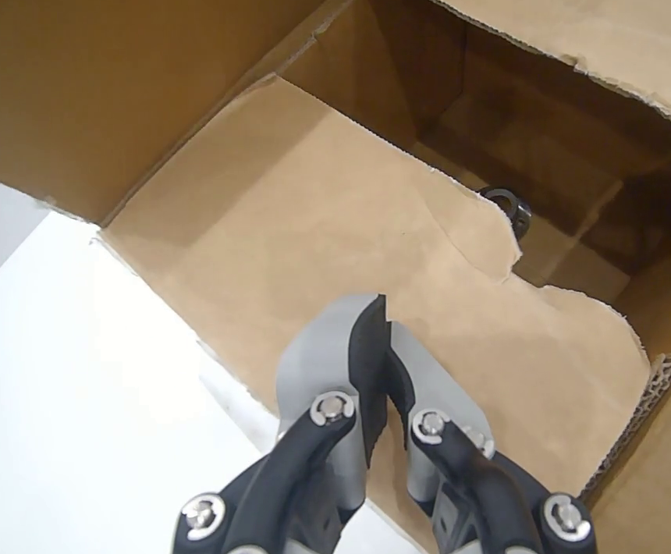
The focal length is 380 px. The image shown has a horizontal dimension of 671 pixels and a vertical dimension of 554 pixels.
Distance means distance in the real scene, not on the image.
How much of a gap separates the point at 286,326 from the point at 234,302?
26 mm

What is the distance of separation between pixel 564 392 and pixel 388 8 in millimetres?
248

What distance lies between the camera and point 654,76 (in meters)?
0.145

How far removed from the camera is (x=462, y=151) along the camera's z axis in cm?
34.9

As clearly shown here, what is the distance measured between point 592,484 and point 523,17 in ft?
0.674

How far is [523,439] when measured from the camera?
11.6 centimetres

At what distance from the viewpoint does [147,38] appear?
0.534 feet

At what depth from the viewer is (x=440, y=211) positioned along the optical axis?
0.520 ft

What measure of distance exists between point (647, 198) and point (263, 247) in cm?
32.1

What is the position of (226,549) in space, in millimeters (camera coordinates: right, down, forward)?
(-20, 48, 62)

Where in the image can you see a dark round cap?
[506,198]

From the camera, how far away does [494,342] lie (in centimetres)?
13.2

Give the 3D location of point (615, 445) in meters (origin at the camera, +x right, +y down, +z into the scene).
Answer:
(0.097, 0.057, 0.110)

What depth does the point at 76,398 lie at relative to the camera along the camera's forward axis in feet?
1.187

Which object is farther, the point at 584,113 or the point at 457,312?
the point at 584,113

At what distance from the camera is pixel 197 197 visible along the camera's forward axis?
7.46 inches

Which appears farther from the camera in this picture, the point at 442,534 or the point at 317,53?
the point at 317,53
